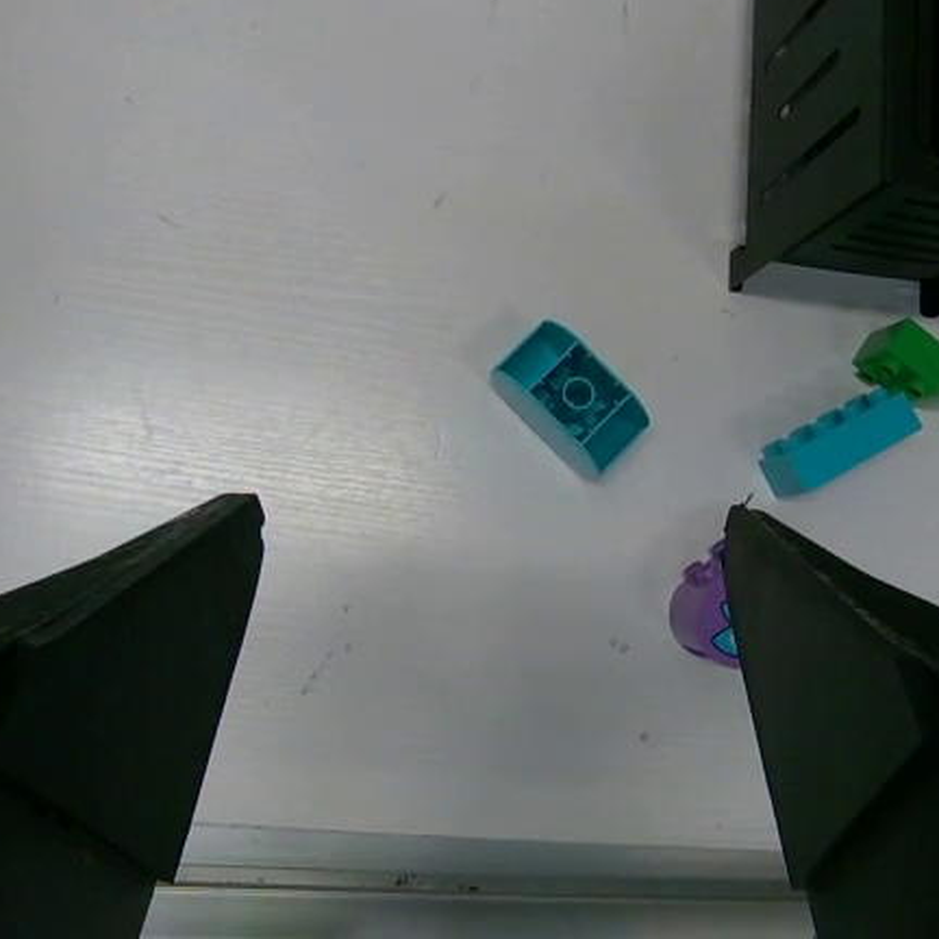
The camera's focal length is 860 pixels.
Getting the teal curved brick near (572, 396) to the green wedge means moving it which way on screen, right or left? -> Right.
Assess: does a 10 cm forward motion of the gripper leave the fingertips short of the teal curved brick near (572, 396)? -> Yes.
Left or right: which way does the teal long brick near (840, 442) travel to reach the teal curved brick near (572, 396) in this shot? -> Left.
